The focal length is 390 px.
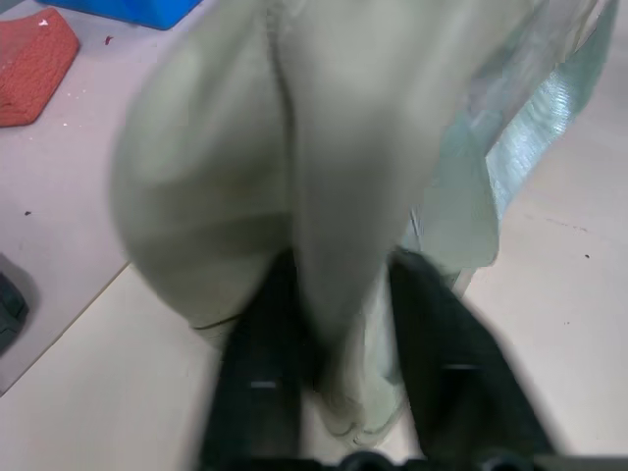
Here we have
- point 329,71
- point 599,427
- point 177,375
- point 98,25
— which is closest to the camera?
point 329,71

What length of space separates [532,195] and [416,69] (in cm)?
19.8

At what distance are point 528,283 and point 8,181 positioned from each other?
36.7 cm

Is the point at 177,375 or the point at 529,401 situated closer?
the point at 529,401

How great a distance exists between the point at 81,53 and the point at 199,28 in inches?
15.83

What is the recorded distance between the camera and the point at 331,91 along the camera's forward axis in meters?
0.058

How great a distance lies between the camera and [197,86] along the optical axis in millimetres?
70

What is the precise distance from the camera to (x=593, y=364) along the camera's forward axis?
0.583ft

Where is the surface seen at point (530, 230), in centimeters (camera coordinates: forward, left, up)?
(21.7, -12.2, 0.4)

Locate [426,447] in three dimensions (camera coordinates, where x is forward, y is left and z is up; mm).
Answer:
(64, -19, -35)

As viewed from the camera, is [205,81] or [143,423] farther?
[143,423]

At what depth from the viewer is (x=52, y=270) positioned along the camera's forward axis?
24.4cm

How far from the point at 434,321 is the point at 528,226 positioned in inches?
7.17

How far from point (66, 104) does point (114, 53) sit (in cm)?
7.5

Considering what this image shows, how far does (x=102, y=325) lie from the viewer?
0.720 ft

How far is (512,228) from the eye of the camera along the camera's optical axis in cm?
21.9

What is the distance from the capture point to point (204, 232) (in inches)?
3.26

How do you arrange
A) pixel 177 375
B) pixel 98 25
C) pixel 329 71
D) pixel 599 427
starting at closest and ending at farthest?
pixel 329 71
pixel 599 427
pixel 177 375
pixel 98 25

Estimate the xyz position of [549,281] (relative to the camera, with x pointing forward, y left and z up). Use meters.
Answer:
(0.201, -0.123, -0.023)

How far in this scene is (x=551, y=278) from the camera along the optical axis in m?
0.202

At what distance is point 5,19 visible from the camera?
0.438m

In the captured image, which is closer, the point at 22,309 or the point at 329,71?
the point at 329,71
